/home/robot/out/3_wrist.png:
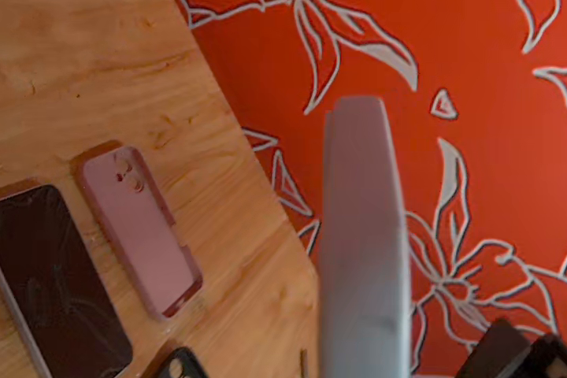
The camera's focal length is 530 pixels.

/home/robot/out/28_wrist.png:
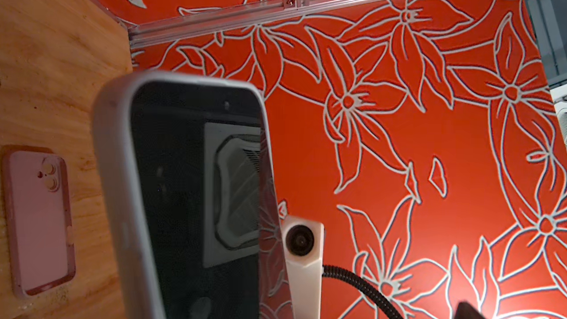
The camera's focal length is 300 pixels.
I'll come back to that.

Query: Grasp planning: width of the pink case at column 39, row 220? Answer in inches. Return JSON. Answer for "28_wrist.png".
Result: {"value_in": 2.8}
